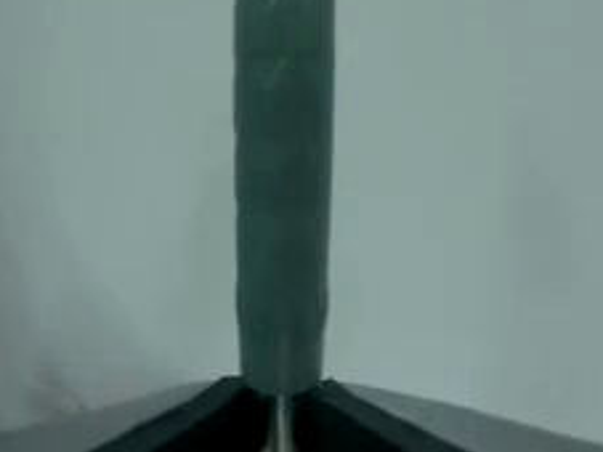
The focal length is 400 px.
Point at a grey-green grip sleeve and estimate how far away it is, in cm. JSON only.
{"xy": [282, 6], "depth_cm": 7.9}
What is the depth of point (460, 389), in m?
0.20
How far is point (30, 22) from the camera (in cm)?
19.9
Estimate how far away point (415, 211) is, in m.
0.18
